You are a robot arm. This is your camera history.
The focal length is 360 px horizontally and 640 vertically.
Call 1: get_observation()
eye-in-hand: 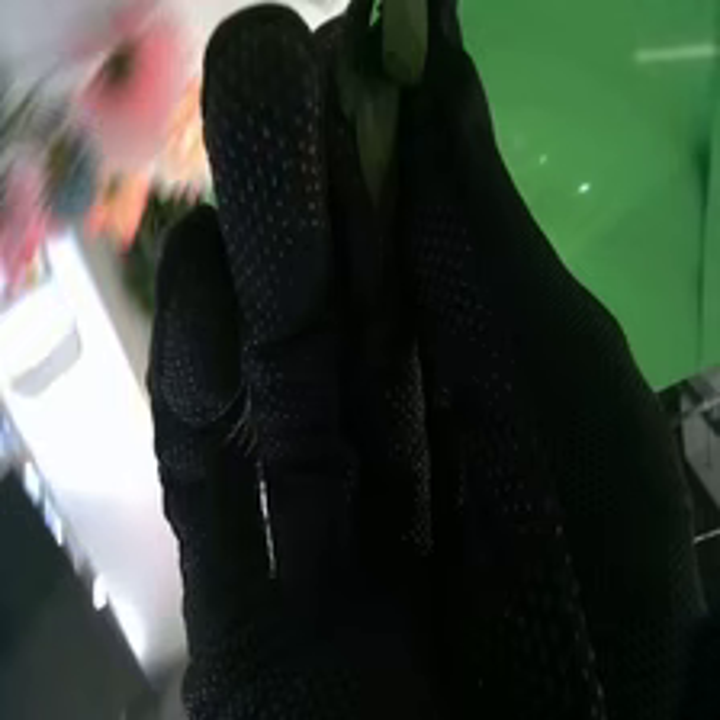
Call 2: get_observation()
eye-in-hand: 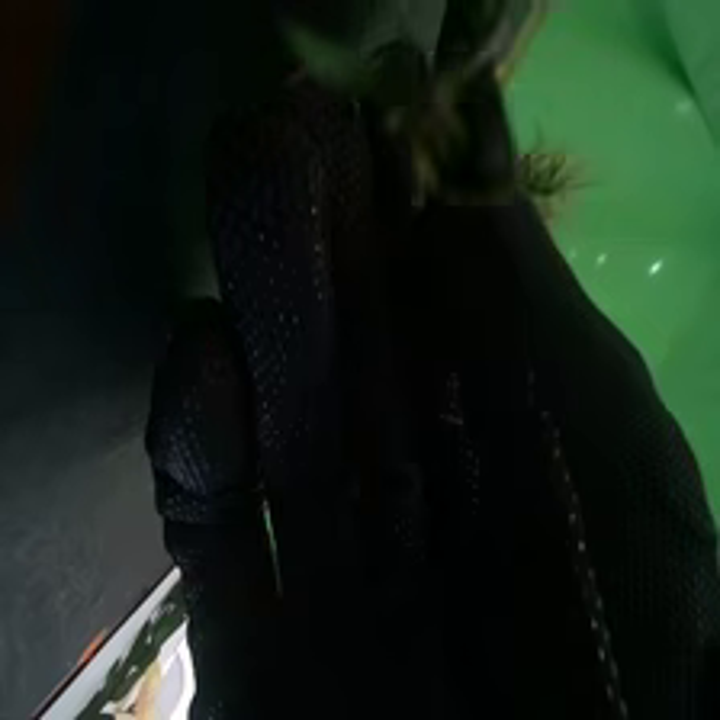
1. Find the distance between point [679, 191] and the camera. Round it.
The camera is separated from point [679, 191] by 0.94 m.
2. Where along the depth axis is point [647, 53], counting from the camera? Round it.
The depth of point [647, 53] is 0.89 m.
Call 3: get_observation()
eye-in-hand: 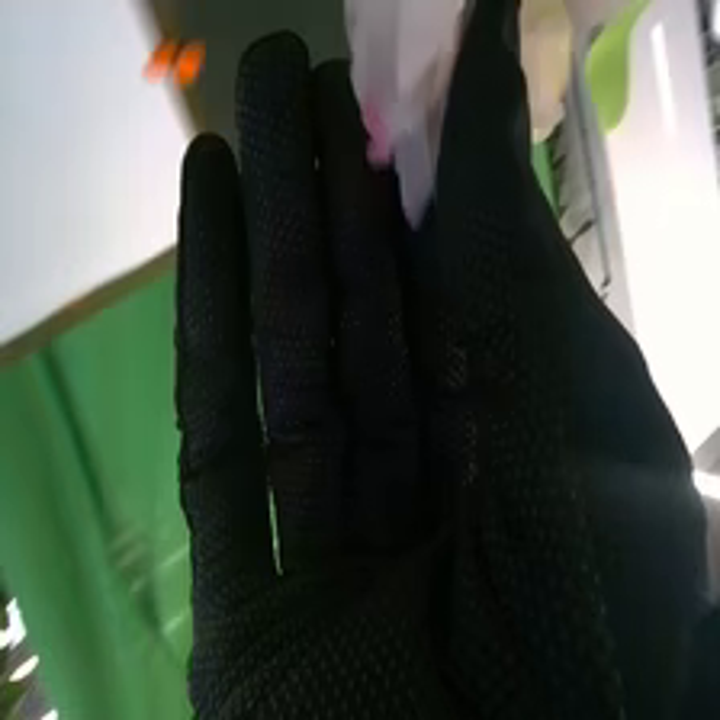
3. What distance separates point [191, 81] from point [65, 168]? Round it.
The actual distance between point [191, 81] and point [65, 168] is close to 0.08 m.
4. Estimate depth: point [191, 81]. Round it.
In camera coordinates, point [191, 81] has a depth of 0.20 m.
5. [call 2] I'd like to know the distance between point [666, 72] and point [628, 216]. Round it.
The actual distance between point [666, 72] and point [628, 216] is close to 0.21 m.
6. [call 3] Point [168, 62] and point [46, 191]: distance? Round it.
Measured point to point, point [168, 62] and point [46, 191] are 0.09 m apart.
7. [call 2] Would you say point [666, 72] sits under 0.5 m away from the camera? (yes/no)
No
